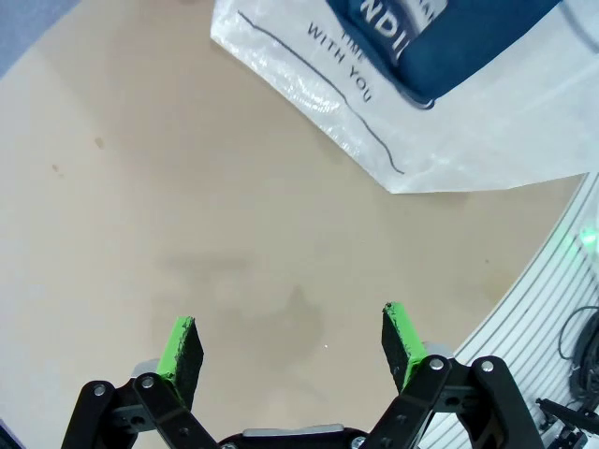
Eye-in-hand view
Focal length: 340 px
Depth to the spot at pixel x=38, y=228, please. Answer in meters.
0.28 meters
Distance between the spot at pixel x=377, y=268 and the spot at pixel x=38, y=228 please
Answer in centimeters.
35 centimeters
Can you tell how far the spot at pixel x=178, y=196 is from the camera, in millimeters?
298 millimeters
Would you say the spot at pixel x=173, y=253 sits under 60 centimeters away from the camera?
yep
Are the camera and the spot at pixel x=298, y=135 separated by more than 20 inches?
nope
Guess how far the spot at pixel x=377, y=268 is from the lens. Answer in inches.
13 inches
